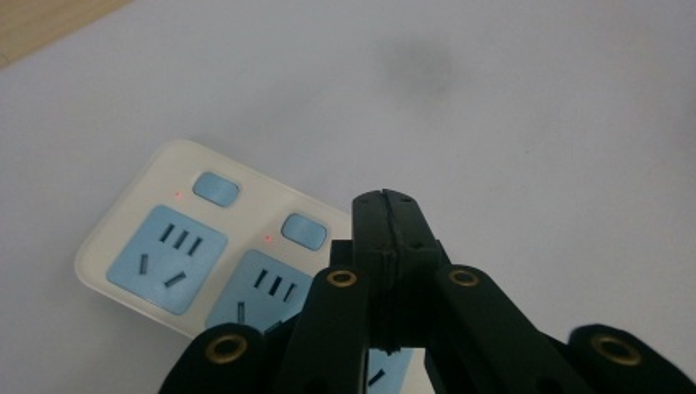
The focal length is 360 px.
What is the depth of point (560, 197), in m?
0.21
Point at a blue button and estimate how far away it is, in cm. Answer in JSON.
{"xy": [214, 187], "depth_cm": 15.1}
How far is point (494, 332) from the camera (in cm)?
5.7
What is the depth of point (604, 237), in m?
0.20
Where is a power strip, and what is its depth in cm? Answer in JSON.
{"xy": [206, 248], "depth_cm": 14.1}
